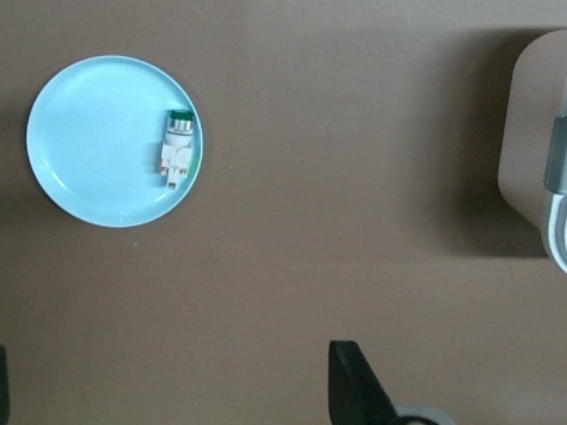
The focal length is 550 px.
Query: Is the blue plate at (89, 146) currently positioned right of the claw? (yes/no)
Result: no
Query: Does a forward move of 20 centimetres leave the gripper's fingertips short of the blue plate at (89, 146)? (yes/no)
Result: yes
